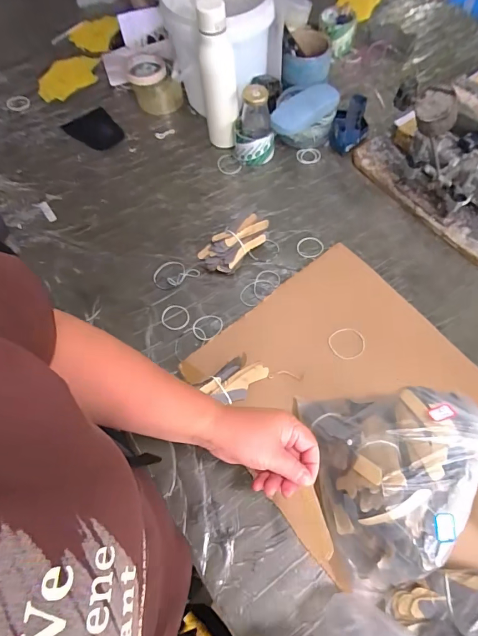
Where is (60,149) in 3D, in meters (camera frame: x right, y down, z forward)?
(-0.366, -0.345, 0.855)

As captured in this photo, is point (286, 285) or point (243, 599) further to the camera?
point (286, 285)

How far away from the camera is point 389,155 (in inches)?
30.80

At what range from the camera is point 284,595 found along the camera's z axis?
452 mm

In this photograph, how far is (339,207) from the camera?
2.468 ft

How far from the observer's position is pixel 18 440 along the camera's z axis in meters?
0.222

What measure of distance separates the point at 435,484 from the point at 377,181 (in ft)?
1.985

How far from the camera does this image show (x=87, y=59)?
39.35 inches

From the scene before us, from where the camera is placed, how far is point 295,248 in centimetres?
71.3

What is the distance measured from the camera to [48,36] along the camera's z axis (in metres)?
1.043

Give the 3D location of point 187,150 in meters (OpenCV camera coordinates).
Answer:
(-0.104, -0.350, 0.848)

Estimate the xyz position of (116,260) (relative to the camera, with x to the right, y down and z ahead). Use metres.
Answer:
(-0.218, -0.101, 0.723)

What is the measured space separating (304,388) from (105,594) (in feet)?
1.328

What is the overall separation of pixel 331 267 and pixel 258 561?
1.549 feet

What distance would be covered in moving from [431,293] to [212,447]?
0.475 metres

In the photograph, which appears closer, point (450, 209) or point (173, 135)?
point (450, 209)

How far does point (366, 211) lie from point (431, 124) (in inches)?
10.09

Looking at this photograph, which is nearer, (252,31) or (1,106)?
(252,31)

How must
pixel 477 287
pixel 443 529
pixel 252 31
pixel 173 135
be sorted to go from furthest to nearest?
pixel 173 135 > pixel 252 31 > pixel 477 287 > pixel 443 529

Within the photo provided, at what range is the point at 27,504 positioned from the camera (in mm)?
211

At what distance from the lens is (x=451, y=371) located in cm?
55.0

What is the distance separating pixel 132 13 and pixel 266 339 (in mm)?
828

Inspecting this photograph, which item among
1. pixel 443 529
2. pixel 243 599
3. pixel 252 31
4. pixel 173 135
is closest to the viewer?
pixel 443 529
